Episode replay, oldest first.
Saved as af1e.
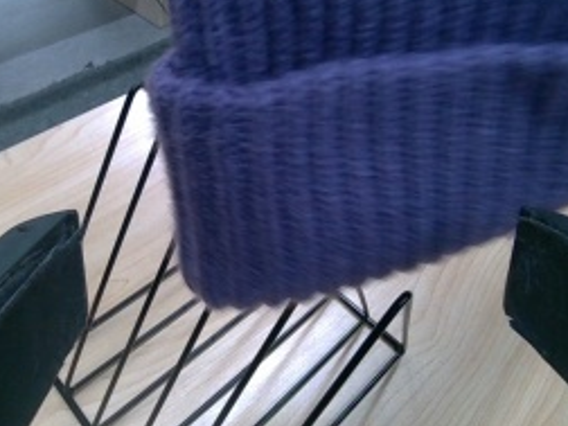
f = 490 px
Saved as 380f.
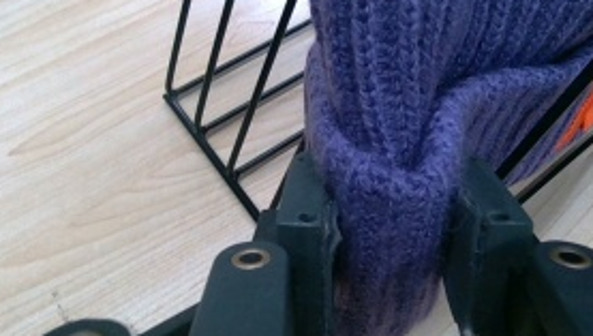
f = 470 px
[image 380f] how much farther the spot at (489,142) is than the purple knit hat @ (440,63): 22 mm
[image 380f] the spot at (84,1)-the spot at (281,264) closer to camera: the spot at (281,264)
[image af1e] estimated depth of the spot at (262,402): 315 mm
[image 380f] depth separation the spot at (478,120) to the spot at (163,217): 133 mm
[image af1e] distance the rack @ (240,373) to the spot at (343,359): 72 mm
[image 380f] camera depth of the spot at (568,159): 226 mm
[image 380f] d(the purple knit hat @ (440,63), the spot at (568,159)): 191 mm
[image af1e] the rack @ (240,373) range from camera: 323 mm
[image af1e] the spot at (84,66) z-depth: 1452 mm
